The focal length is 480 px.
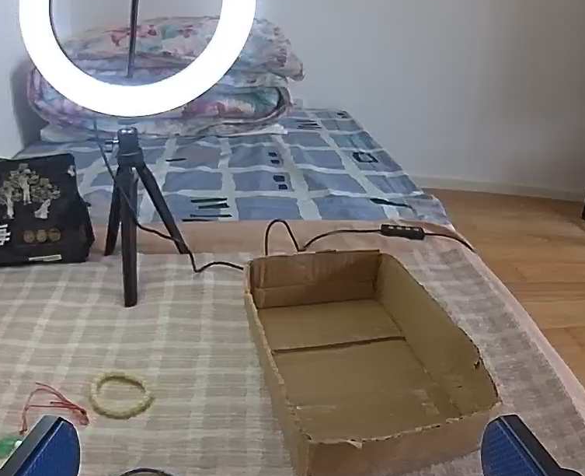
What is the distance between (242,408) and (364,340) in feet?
0.507

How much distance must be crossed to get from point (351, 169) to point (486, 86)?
103.6cm

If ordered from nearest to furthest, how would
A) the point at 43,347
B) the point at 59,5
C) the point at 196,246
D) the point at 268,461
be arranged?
the point at 268,461
the point at 43,347
the point at 196,246
the point at 59,5

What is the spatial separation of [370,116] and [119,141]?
1.400 m

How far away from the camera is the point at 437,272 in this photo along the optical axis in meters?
0.627

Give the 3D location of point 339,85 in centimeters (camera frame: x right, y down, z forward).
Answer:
(17.4, -57.1, 172.0)

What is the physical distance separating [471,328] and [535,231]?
4.365 feet

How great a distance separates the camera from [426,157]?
187.5 cm

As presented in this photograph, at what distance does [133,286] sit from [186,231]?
0.175 m

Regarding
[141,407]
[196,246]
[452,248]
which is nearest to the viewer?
[141,407]

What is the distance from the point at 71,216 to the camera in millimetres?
582

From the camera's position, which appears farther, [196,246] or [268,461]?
[196,246]

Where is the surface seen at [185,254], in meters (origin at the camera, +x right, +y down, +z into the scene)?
(-0.144, 0.022, 0.635)

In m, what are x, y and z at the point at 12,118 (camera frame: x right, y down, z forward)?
(-0.750, -0.338, 1.106)

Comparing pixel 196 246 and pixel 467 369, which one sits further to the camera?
pixel 196 246

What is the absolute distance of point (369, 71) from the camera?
1705 mm

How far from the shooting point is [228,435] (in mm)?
364

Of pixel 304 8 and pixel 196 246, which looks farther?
pixel 304 8

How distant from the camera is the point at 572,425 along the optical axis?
0.368 metres

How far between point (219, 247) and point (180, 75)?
0.854ft

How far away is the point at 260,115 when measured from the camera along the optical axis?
1.273 meters

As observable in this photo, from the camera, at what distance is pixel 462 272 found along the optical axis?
0.625m

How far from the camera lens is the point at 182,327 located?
0.494m
